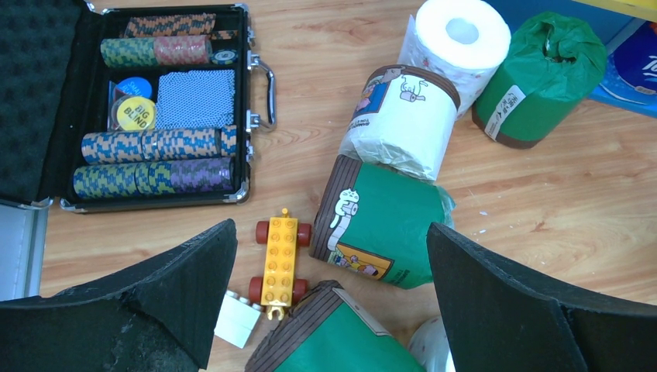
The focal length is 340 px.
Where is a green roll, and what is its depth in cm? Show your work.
Position in the image: (551, 71)
Edge pixels: (509, 51), (570, 112)
Apparent span = sqrt((570 - 509)^2 + (112 - 51)^2) = 86 px
Actual span ≈ 9.6 cm
Distance from the camera = focal length * actual span / apparent span = 340 * 9.6 / 86 = 38.0 cm
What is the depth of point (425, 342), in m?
0.292
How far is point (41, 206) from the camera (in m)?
0.357
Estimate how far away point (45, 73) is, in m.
0.398
